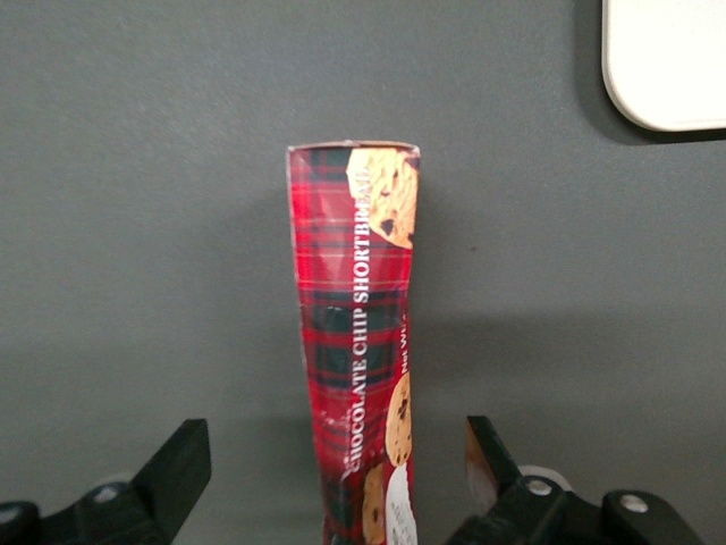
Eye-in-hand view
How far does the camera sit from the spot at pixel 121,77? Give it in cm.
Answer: 20.2
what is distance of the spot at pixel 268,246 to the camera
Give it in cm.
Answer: 21.4
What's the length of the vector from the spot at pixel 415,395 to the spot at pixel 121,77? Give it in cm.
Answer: 20.7
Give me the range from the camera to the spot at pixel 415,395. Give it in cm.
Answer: 22.6
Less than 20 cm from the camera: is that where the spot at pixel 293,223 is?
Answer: yes
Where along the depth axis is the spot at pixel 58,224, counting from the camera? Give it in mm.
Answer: 210
